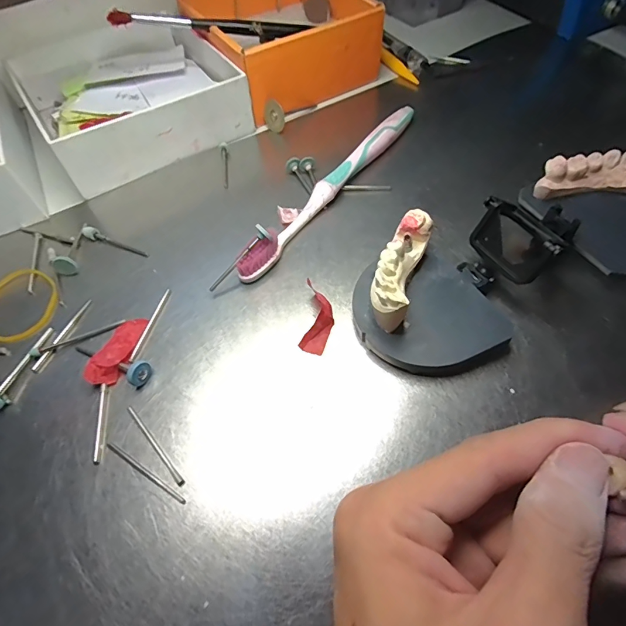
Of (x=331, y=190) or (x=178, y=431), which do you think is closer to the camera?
(x=178, y=431)

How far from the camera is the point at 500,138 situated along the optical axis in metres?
0.295

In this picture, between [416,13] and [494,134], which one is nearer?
[494,134]

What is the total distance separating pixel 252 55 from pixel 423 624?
0.303 metres

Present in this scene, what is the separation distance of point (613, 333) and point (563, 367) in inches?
1.46

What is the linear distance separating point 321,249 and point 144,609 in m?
0.179

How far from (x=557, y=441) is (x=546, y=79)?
34.2cm

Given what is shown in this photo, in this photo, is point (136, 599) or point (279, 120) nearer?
point (136, 599)

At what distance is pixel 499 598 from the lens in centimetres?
8.9

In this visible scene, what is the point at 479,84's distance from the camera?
0.326 metres

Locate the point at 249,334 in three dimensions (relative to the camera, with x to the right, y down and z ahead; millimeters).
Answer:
(-32, 11, 200)

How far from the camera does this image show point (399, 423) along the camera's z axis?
0.569 ft

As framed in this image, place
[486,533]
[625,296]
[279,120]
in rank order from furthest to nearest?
[279,120]
[625,296]
[486,533]

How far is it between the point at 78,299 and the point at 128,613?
15.1cm

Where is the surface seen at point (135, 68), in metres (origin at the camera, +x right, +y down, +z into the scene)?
(-0.137, -0.189, 0.311)

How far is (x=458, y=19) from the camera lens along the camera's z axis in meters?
0.393

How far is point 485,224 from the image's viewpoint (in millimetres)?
200

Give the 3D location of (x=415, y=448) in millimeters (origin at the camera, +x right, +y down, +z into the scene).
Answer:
(43, 57, 167)

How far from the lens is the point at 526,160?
27.5cm

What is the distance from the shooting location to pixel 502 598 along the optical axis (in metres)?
0.088

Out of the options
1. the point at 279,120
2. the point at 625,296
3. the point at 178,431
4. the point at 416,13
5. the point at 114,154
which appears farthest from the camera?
the point at 416,13

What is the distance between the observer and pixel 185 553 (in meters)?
0.150

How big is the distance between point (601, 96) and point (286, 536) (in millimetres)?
406
